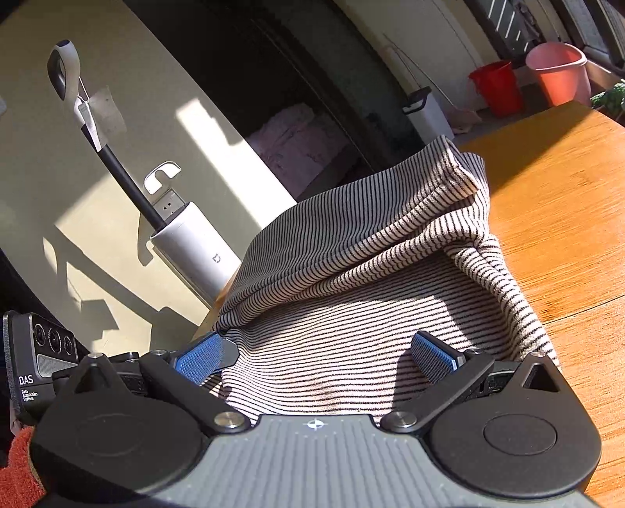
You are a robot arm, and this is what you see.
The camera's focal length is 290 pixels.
Q: Need the closer of point (x=142, y=288) and point (x=233, y=172) to the camera.
A: Point (x=142, y=288).
Q: Identify whichever of point (x=206, y=261) and point (x=121, y=78) lies farther from the camera.
A: Point (x=121, y=78).
Q: What's the camera's distance to point (x=140, y=192)? In centimeters, please.
A: 48.2 cm.
Q: What's the z-distance of point (x=358, y=25) from the camera? In centimeters, please.
A: 166.0 cm.
Q: What depth does the camera see point (x=474, y=144) at? In centimeters, please.
A: 27.8 cm.
